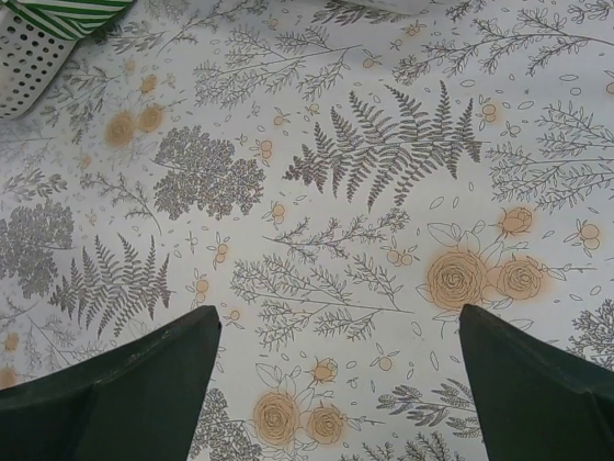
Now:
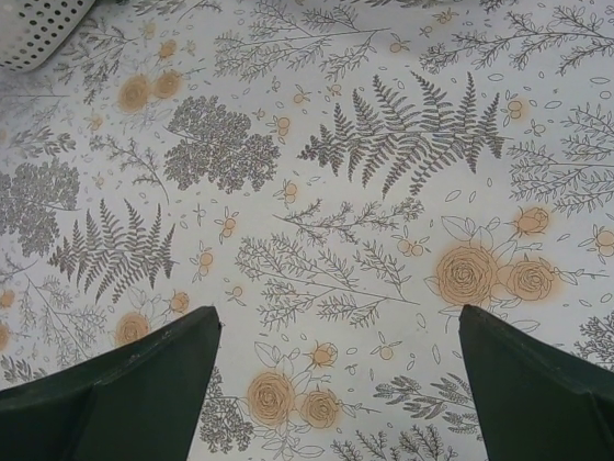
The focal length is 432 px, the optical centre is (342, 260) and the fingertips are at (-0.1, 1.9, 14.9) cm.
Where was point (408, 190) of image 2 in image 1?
[393, 201]
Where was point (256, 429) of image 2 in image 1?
[264, 450]
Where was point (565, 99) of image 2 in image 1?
[536, 98]
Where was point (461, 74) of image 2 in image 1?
[433, 83]
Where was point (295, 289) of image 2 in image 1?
[291, 308]
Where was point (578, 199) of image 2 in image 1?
[559, 195]
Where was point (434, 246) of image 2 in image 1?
[423, 254]
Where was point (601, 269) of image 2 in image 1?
[588, 262]
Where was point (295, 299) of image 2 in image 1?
[292, 317]
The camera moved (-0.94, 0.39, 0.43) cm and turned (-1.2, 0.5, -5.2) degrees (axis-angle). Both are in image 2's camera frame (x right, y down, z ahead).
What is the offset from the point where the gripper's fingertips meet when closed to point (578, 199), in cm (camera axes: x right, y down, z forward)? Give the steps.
Match in image 1: (559, 195)
Lens distortion: small
Without the rotation = (559, 195) rotated by (1.2, -0.5, 5.2) degrees = (560, 206)
Parallax in x = 560 - 578 = -18 px
Pixels from centre = 560 - 342 = 218 px
Depth = (focal length · move right - pixels from centre · move ahead) / parallax = (432 · (-0.94) - 218 · 0.43) / (-18) = (-406.08 - 93.74) / (-18) = -499.82 / (-18) = 27.8 cm
Right of the camera = (x - centre x) · depth / focal length = (578 - 342) · 27.8 / 432 = 15.2 cm
Down from the camera = (y - centre y) · depth / focal length = (199 - 260) · 27.8 / 432 = -3.9 cm
Offset = (right, down, depth) - fingertips = (15.2, -3.9, 27.8) - (-0.1, 1.9, 14.9) = (15.3, -5.8, 12.9) cm
If I closed now, would that point be between the fingertips? no
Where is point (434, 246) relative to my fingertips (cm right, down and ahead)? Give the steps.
Match in image 1: (423, 254)
Lens distortion: small
Without the rotation = (423, 254) rotated by (1.2, -0.5, 5.2) degrees = (420, 252)
Parallax in x = 420 - 434 = -14 px
Pixels from centre = 420 - 342 = 78 px
Depth = (focal length · move right - pixels from centre · move ahead) / parallax = (432 · (-0.94) - 78 · 0.43) / (-14) = (-406.08 - 33.54) / (-14) = -439.62 / (-14) = 31.4 cm
Right of the camera = (x - centre x) · depth / focal length = (434 - 342) · 31.4 / 432 = 6.7 cm
Down from the camera = (y - centre y) · depth / focal length = (246 - 260) · 31.4 / 432 = -1.0 cm
Offset = (right, down, depth) - fingertips = (6.7, -1.0, 31.4) - (-0.1, 1.9, 14.9) = (6.8, -2.9, 16.5) cm
If I closed now, would that point be between the fingertips? no
